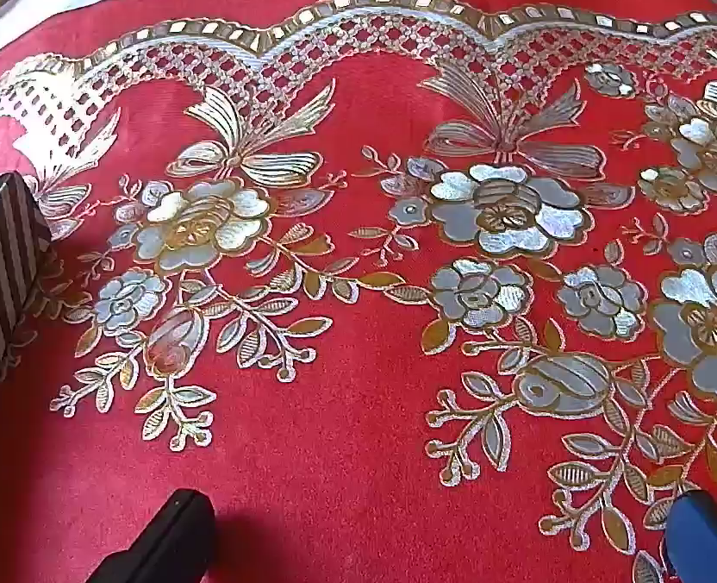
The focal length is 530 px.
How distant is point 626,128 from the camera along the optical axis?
0.630 ft

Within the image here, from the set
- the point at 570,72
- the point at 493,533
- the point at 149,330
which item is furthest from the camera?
the point at 570,72

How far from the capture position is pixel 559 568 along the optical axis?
0.318ft

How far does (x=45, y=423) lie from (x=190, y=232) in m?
0.083

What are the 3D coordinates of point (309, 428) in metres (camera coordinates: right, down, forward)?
(-0.012, 0.033, 0.128)

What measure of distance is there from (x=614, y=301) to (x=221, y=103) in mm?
187

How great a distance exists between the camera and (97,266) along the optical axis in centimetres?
18.2

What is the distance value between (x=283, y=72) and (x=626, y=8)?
0.180 m

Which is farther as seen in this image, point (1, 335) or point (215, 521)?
point (1, 335)

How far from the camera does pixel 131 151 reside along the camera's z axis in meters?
0.227

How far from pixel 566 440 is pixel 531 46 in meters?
0.185

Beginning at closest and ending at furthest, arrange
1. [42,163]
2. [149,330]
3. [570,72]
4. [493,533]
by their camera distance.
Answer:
1. [493,533]
2. [149,330]
3. [570,72]
4. [42,163]

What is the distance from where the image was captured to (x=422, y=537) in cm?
10.7

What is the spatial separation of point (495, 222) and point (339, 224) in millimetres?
51

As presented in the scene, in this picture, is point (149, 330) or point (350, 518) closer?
point (350, 518)

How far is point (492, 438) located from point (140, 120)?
21.4 centimetres

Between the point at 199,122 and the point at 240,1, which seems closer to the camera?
the point at 199,122

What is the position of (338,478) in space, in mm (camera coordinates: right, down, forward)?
(-5, 43, 119)

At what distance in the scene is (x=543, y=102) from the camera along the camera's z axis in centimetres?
20.6

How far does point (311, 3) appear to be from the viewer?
0.240m

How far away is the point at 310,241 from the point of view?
0.173 m

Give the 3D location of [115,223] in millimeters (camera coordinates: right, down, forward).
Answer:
(-98, -29, 198)

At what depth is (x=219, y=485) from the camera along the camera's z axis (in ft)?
0.397
